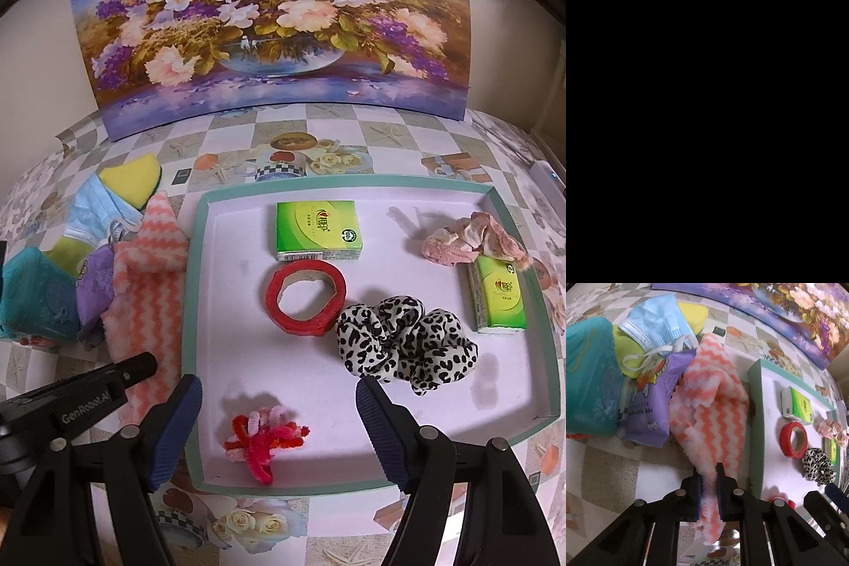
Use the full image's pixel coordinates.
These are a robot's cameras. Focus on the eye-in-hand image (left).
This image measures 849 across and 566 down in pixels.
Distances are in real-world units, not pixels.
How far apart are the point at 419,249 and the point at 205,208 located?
0.187m

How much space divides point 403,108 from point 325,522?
48.8 centimetres

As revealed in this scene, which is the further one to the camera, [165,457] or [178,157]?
[178,157]

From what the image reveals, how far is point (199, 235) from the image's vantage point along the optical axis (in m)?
0.208

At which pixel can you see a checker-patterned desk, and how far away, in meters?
(394,144), 0.268 meters

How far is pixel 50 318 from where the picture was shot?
0.549 feet

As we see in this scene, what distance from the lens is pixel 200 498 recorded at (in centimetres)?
14.3

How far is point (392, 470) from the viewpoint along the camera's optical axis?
0.213ft

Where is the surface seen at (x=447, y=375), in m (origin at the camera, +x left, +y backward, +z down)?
(-0.091, -0.121, 0.049)

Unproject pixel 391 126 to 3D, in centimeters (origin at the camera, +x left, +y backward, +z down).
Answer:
(-14.0, -28.5, -20.6)

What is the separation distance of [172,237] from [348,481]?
0.242m

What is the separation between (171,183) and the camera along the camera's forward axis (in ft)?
0.904

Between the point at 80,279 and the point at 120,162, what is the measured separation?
9.26 inches

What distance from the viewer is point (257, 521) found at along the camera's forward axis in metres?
0.134

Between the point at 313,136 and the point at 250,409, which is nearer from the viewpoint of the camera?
the point at 250,409

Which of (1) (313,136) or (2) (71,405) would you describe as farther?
(1) (313,136)

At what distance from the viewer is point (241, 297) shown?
8.03 inches

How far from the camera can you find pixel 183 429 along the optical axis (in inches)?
3.29
